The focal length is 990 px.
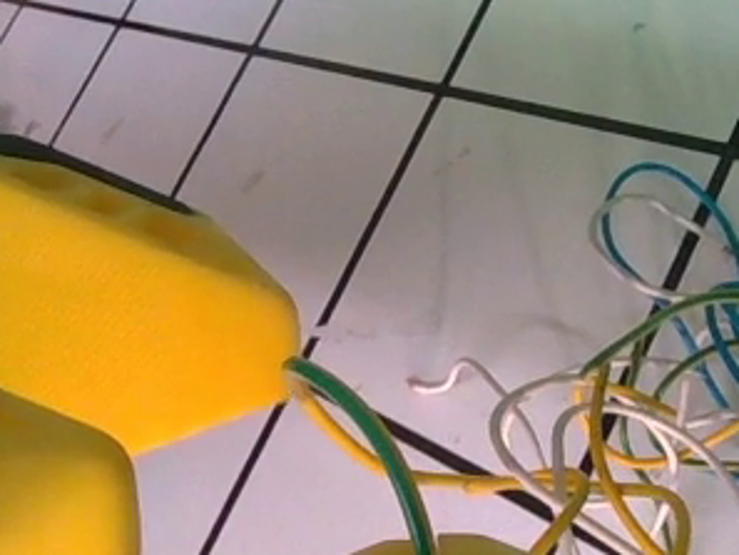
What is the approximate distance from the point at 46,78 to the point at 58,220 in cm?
34.3

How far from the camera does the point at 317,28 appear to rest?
0.358 m

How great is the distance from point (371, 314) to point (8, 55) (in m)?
0.302

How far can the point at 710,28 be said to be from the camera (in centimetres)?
25.8

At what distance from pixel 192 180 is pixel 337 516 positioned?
15.0 centimetres

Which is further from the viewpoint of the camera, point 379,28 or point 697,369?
point 379,28

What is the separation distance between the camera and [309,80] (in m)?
0.349

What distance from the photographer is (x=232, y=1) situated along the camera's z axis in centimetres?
39.7

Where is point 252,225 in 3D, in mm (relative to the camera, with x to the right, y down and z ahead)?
(-40, -18, 338)

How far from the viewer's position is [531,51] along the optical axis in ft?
0.959

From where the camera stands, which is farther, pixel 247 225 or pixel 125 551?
pixel 247 225

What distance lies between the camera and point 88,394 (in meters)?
0.155

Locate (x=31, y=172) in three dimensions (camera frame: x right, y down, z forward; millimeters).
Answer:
(-54, -17, 157)

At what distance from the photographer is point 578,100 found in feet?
0.904

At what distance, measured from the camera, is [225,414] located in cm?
15.1

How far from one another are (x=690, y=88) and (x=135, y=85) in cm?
24.6

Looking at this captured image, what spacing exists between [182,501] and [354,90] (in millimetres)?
145

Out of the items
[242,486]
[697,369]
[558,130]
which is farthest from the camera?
[242,486]

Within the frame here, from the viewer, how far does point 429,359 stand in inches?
10.76

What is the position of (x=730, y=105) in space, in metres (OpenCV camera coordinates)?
(0.092, -0.044, 0.246)

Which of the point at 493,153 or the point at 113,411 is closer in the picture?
the point at 113,411

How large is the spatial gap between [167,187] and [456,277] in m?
0.144

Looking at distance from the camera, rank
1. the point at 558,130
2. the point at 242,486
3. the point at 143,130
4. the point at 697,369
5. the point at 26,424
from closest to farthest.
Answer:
1. the point at 26,424
2. the point at 697,369
3. the point at 558,130
4. the point at 242,486
5. the point at 143,130
